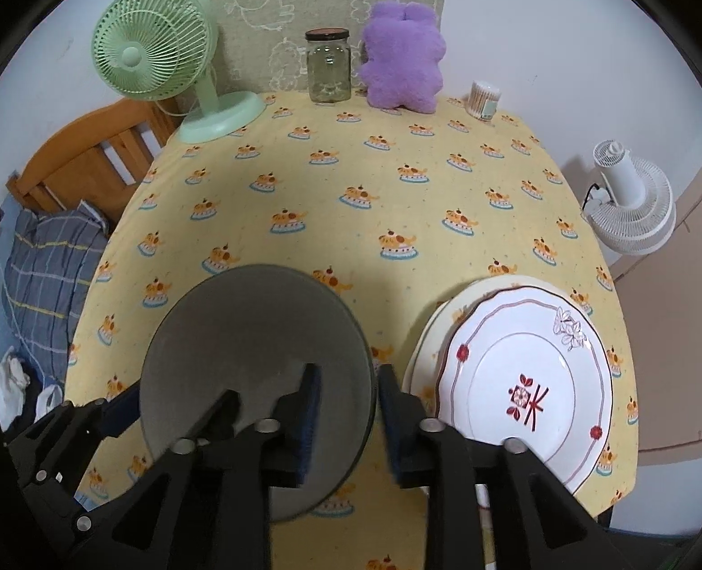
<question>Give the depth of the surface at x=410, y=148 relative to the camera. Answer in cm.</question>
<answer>Estimated at 34.5 cm.</answer>
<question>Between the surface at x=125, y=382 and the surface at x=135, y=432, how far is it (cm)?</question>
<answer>Estimated: 5.3 cm.</answer>
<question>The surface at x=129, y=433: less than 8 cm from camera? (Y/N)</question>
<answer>N</answer>
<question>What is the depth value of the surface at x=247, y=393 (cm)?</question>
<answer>It's about 14.0 cm away.</answer>
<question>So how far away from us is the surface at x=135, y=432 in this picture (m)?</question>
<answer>The surface at x=135, y=432 sits about 0.174 m away.</answer>
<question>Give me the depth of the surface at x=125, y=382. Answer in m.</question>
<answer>The surface at x=125, y=382 sits about 0.196 m away.</answer>
